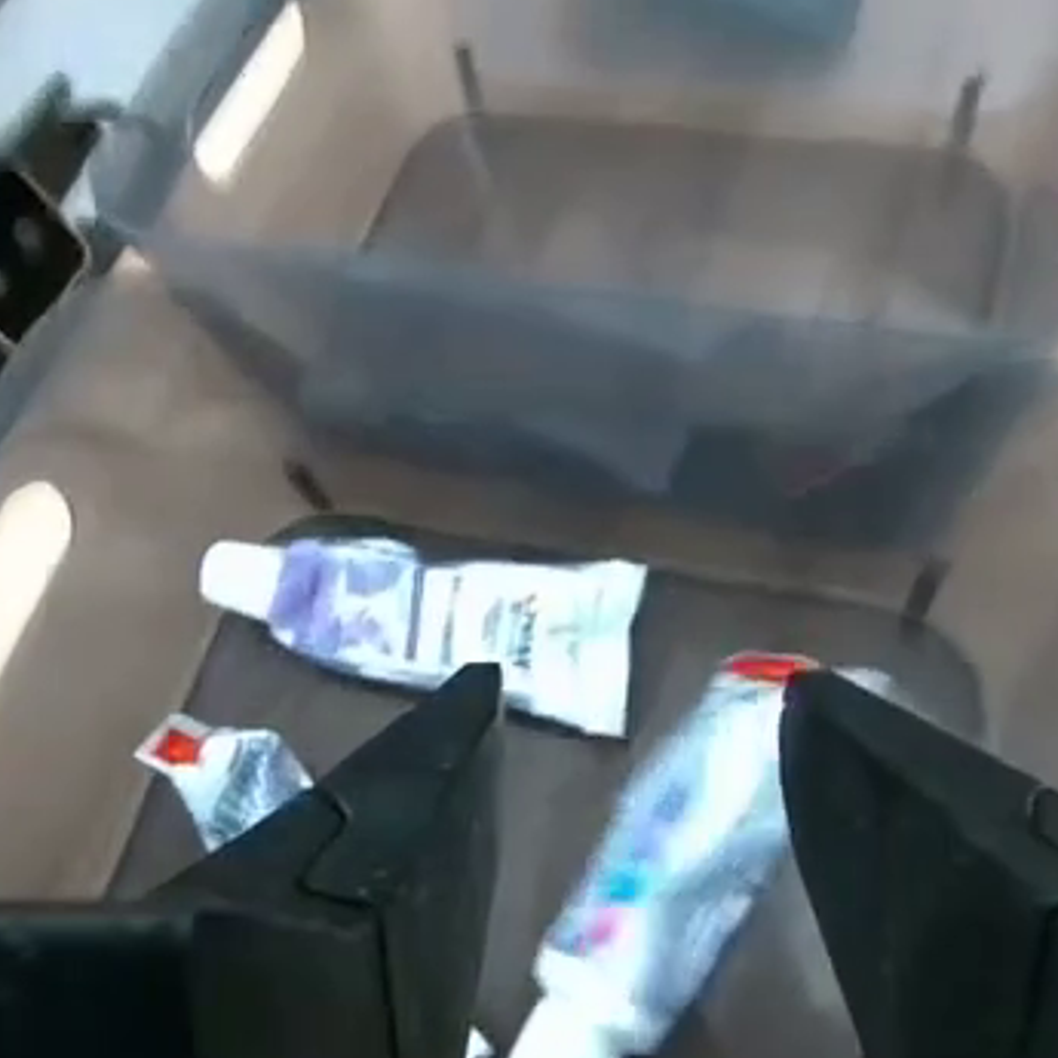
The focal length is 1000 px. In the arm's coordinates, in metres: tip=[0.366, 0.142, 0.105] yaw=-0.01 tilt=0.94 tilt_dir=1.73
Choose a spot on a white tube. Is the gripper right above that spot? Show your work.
White tube: at (667, 835)
Where the gripper would land: (699, 877)
Error right in the picture ≈ -0.006 m
Error up in the picture ≈ 0.008 m
Picture right, in the arm's axes = (cos(yaw), sin(yaw)) = (cos(-0.01), sin(-0.01)) = (1.000, -0.010)
Picture up, in the arm's axes = (-sin(yaw), cos(yaw)) = (0.010, 1.000)
Move = error right × picture right + error up × picture up = -0.006 × (1.000, -0.010) + 0.008 × (0.010, 1.000) = (-0.006, 0.008) m
Goal = tip + move = (0.366, 0.142) + (-0.006, 0.008) = (0.360, 0.150) m
Distance to move = √((-0.006)² + 0.008²) = 0.010 m
Lined up (within 0.02 m)? 0.010 < 0.02, so yes
